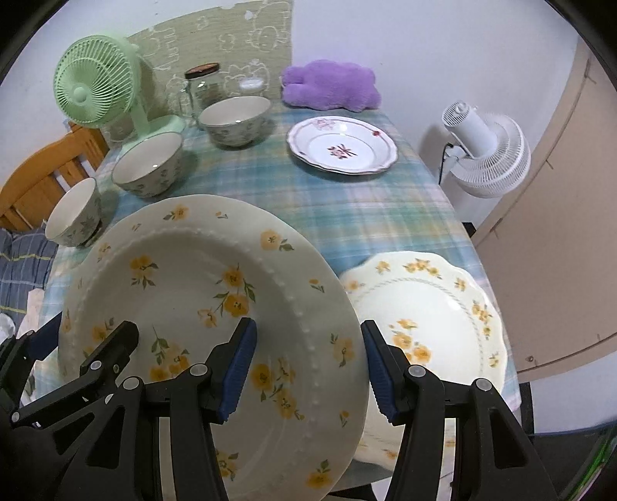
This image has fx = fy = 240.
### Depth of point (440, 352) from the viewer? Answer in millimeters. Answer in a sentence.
In camera coordinates, point (440, 352) has a depth of 187 millimeters.

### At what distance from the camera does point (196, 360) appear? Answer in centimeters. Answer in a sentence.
In camera coordinates, point (196, 360) has a depth of 12 centimeters.

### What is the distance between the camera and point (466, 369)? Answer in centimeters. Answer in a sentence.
Point (466, 369) sits 17 centimeters from the camera.

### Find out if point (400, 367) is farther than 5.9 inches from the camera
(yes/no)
no

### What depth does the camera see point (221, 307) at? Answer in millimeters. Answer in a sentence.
Seen from the camera, point (221, 307) lies at a depth of 129 millimeters.

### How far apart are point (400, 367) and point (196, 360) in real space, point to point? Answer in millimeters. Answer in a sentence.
Measured point to point, point (400, 367) and point (196, 360) are 113 millimeters apart.

